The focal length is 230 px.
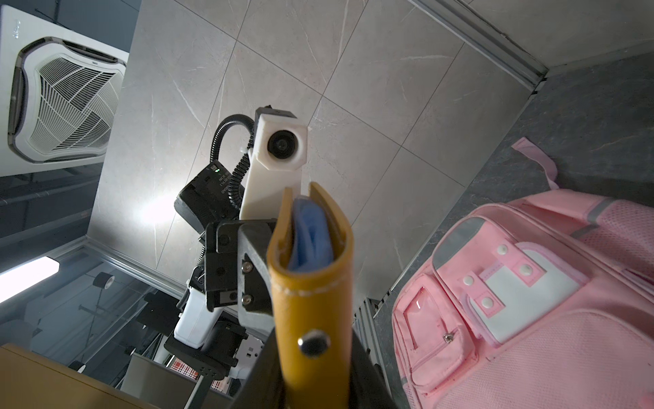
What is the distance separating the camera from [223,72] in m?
0.614

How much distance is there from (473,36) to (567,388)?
2.133 ft

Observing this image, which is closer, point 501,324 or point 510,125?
point 501,324

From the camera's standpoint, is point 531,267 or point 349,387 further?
point 531,267

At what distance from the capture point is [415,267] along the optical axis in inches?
25.01

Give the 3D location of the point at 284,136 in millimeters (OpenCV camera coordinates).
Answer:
(-20, -43, 154)

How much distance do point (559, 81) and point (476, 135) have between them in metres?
0.172

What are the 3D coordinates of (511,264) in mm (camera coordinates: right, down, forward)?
(256, 73, 297)

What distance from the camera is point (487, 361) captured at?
269 mm

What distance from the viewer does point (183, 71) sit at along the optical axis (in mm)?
619

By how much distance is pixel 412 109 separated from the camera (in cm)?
61.5

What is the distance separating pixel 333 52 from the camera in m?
0.590

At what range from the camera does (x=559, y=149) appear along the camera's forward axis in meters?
0.409

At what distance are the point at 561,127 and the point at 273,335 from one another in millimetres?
610

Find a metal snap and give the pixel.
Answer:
(313, 342)

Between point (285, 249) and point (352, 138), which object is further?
point (352, 138)

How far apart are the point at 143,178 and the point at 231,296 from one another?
2.360 feet

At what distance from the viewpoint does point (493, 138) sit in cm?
61.7

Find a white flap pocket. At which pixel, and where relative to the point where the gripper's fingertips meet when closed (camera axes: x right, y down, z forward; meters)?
(519, 285), offset (0.253, 0.042, 0.186)
